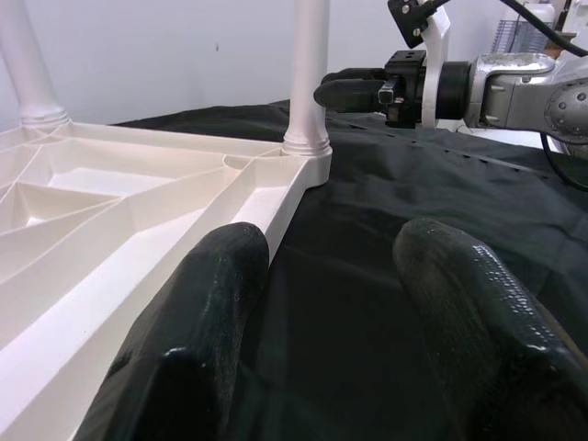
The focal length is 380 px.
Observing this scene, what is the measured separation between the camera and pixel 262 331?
234 millimetres

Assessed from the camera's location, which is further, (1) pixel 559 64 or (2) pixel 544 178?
(2) pixel 544 178

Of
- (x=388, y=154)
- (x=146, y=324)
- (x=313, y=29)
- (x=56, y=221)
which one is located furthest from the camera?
(x=388, y=154)

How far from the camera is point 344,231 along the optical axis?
34.8 cm

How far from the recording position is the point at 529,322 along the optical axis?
0.189 ft

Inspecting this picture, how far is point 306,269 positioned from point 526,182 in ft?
1.090

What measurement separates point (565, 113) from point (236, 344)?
0.977ft

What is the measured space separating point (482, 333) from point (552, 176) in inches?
20.10

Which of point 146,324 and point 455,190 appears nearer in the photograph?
point 146,324

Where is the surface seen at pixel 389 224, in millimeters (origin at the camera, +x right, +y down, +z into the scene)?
(87, 5, 357)

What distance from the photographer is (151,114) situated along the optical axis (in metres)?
0.619

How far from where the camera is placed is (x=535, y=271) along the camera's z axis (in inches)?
12.06

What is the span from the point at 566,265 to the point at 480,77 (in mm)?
174

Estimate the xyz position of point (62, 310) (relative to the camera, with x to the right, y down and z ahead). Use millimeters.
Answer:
(-144, 56, 226)

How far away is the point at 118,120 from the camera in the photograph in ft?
1.886

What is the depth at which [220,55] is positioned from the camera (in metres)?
0.677

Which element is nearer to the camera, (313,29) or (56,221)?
(56,221)

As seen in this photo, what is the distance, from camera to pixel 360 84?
33.9 centimetres

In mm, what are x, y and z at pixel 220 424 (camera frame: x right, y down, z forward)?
(-13, 36, 65)

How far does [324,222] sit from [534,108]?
0.193 m

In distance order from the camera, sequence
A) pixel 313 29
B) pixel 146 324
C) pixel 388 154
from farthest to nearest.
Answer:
1. pixel 388 154
2. pixel 313 29
3. pixel 146 324

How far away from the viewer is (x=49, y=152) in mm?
405

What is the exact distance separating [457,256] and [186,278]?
5.2 cm
